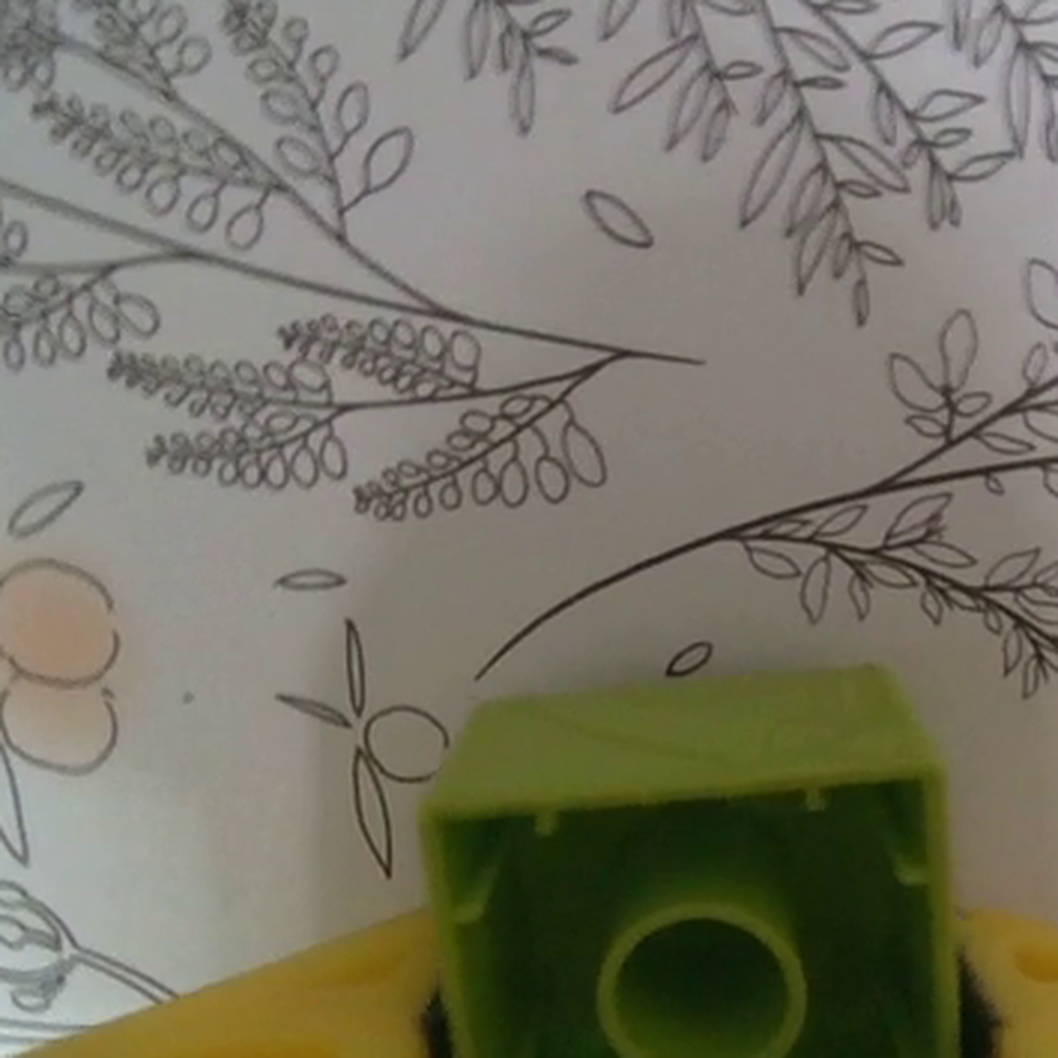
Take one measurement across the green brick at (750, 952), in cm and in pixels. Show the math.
Actual size ≈ 3.2 cm
Edge pixels: (442, 977), (952, 937)
Apparent size = √((952 − 442)² + (977 − 937)²) = 512 px
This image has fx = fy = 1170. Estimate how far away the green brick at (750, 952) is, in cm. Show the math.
Depth = focal length × actual size / apparent size = 1170 × 3.2 / 512 = 7.3 cm
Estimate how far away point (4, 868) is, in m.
0.10
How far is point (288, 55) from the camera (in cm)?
8.4
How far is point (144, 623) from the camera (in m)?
0.09
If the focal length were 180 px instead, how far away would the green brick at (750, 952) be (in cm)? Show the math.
Depth = focal length × actual size / apparent size = 180 × 3.2 / 512 = 1.1 cm
